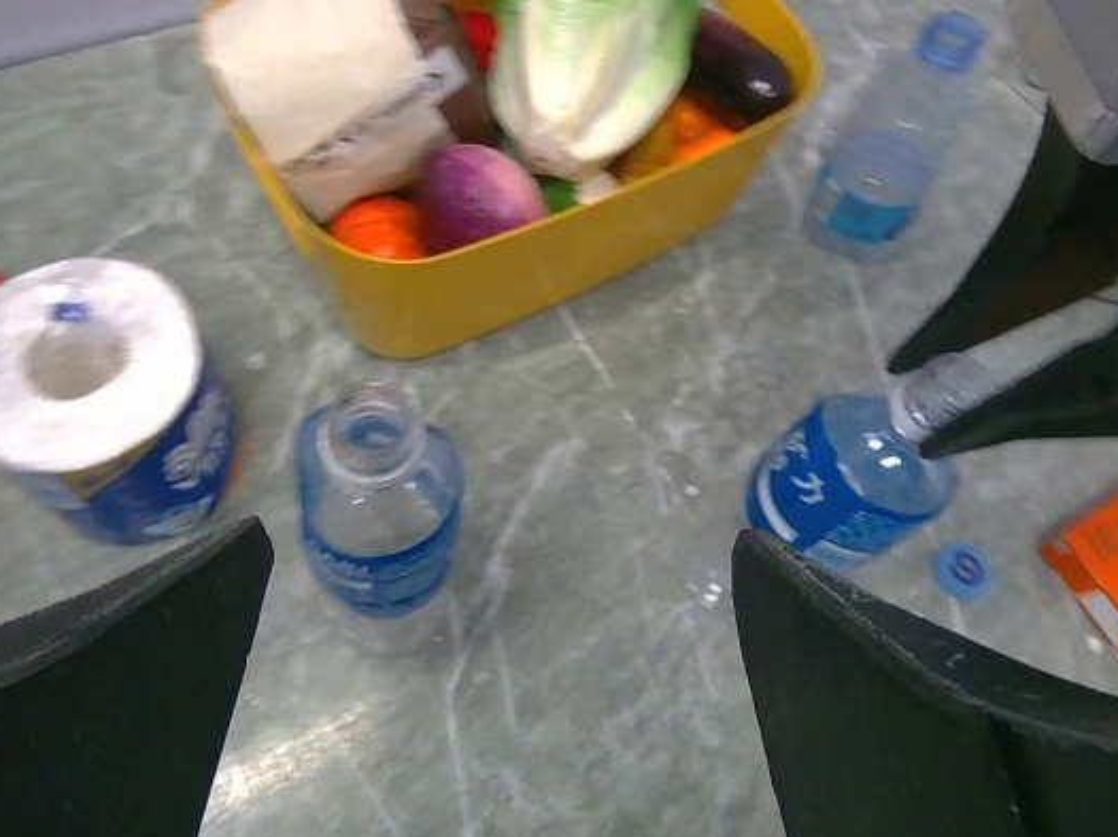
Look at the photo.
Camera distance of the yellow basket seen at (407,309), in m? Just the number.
0.417
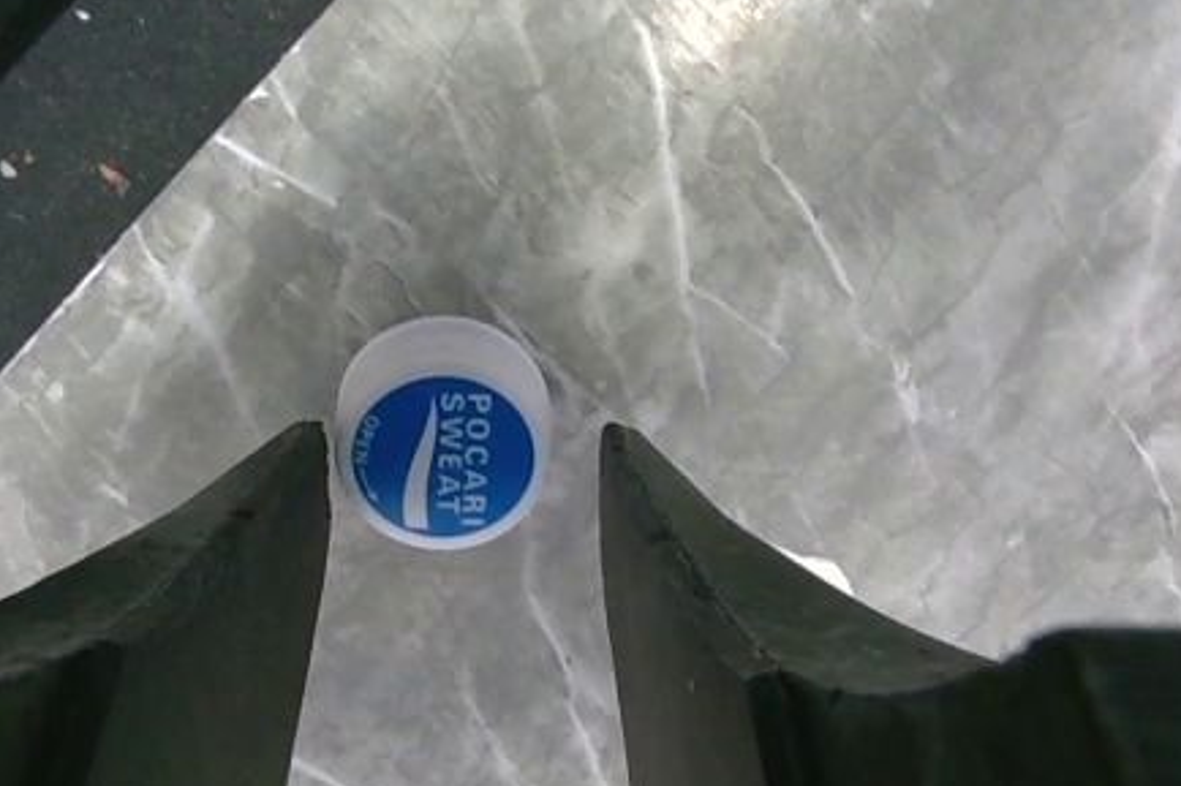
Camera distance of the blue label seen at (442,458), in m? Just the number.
0.135
